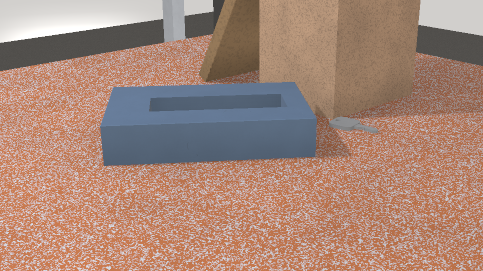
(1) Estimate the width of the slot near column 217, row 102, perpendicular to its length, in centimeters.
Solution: 3
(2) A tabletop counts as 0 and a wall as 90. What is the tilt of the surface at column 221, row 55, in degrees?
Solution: 61
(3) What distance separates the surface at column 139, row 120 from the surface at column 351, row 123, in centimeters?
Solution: 18
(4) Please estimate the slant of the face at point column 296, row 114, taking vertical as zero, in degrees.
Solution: 88
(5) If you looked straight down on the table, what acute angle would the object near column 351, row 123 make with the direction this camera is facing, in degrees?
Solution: 51
